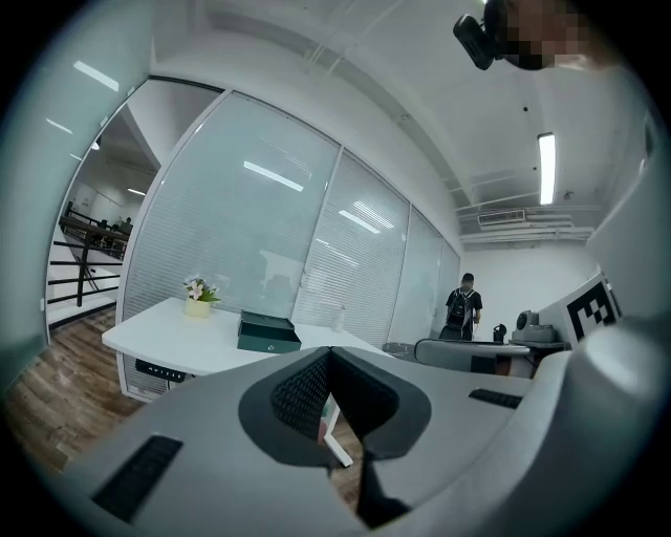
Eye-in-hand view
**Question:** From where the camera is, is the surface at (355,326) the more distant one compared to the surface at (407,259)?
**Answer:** no

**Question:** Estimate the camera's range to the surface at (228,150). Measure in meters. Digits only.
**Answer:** 0.79

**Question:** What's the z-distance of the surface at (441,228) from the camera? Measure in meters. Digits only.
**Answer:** 2.41

